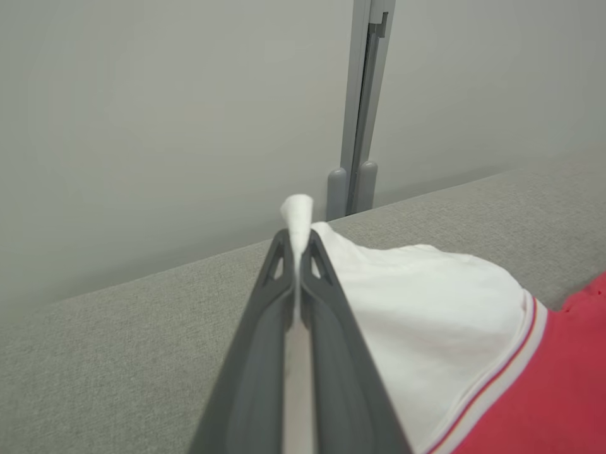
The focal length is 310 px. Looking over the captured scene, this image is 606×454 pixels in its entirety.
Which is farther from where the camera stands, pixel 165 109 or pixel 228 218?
pixel 228 218

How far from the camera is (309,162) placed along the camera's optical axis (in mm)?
547

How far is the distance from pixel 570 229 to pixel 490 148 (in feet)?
1.336

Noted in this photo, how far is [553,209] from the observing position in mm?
345

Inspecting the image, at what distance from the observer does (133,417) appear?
18.9 cm

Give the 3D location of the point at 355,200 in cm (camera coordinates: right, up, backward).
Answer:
(10.7, 5.3, -63.4)

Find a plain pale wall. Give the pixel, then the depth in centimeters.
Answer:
[91,127], 40.7 centimeters

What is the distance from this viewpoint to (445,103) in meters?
0.550

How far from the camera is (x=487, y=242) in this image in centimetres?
30.0

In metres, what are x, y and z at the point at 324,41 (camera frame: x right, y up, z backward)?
(0.029, 0.260, -0.421)

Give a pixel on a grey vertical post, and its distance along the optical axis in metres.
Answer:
(365, 94), 0.496 metres

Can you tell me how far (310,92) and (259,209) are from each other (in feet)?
0.756

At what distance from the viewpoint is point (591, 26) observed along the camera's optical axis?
1.710 ft

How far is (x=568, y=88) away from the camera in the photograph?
0.606 meters

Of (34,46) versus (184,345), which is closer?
(184,345)

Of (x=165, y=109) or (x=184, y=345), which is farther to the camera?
(x=165, y=109)

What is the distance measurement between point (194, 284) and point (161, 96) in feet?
0.929

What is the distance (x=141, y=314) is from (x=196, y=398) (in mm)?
89

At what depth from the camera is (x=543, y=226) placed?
319mm
